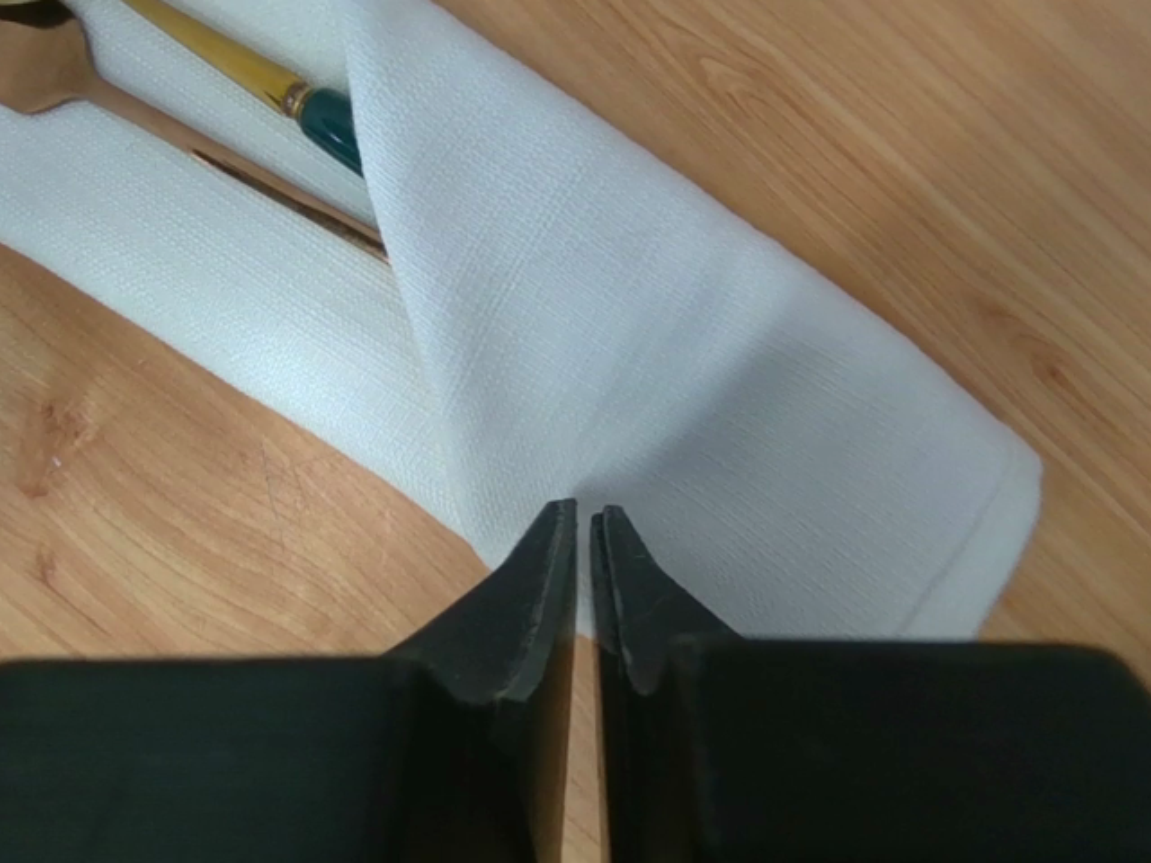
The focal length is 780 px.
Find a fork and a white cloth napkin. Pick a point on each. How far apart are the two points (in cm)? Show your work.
Fork: at (26, 67), depth ≈ 15.3 cm
White cloth napkin: at (596, 349), depth ≈ 14.4 cm
Offset across the image ≈ 12.7 cm
Depth offset = 15.3 − 14.4 = 0.9 cm
Straight-line distance = √(offset across the image² + depth offset²) = √(12.7² + 0.9²) = 12.7 cm
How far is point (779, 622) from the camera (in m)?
0.145
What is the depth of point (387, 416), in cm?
15.8
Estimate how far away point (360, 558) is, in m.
0.177
